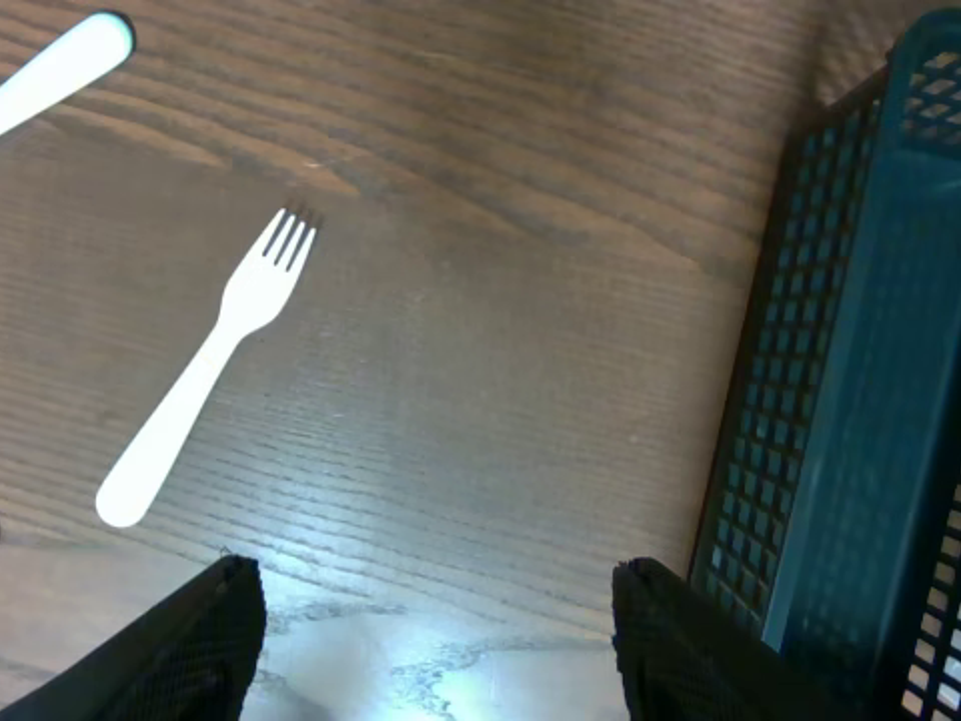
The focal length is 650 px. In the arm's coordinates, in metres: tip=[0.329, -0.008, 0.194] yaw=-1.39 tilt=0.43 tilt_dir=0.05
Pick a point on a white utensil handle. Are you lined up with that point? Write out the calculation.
White utensil handle: pixel (133, 481)
Spot straight below the gripper: (399, 421)
Error right in the picture ≈ -0.121 m
Error up in the picture ≈ -0.028 m
Picture right, in the arm's axes = (cos(yaw), sin(yaw)) = (cos(-1.39), sin(-1.39)) = (0.180, -0.984)
Picture up, in the arm's axes = (-sin(yaw), cos(yaw)) = (0.984, 0.180)
Move = error right × picture right + error up × picture up = -0.121 × (0.180, -0.984) + (-0.028) × (0.984, 0.180) = (-0.049, 0.114) m
New position = tip + move = (0.329, -0.008) + (-0.049, 0.114) = (0.280, 0.106) m
Length of the move = √((-0.049)² + 0.114²) = 0.124 m
Lined up (within 0.02 m)? 0.124 ≥ 0.02, so no
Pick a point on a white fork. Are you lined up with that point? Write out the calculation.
White fork: pixel (257, 291)
Spot straight below the gripper: (399, 421)
Error right in the picture ≈ -0.064 m
Error up in the picture ≈ 0.060 m
Picture right, in the arm's axes = (cos(yaw), sin(yaw)) = (cos(-1.39), sin(-1.39)) = (0.180, -0.984)
Picture up, in the arm's axes = (-sin(yaw), cos(yaw)) = (0.984, 0.180)
Move = error right × picture right + error up × picture up = -0.064 × (0.180, -0.984) + 0.060 × (0.984, 0.180) = (0.048, 0.074) m
New position = tip + move = (0.329, -0.008) + (0.048, 0.074) = (0.377, 0.066) m
Length of the move = √(0.048² + 0.074²) = 0.088 m
Lined up (within 0.02 m)? 0.088 ≥ 0.02, so no
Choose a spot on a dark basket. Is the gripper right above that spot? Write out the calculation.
Dark basket: pixel (879, 553)
Spot straight below the gripper: (399, 421)
Error right in the picture ≈ 0.230 m
Error up in the picture ≈ -0.062 m
Picture right, in the arm's axes = (cos(yaw), sin(yaw)) = (cos(-1.39), sin(-1.39)) = (0.180, -0.984)
Picture up, in the arm's axes = (-sin(yaw), cos(yaw)) = (0.984, 0.180)
Move = error right × picture right + error up × picture up = 0.230 × (0.180, -0.984) + (-0.062) × (0.984, 0.180) = (-0.020, -0.237) m
New position = tip + move = (0.329, -0.008) + (-0.020, -0.237) = (0.309, -0.245) m
Length of the move = √((-0.020)² + (-0.237)²) = 0.238 m
Lined up (within 0.02 m)? 0.238 ≥ 0.02, so no
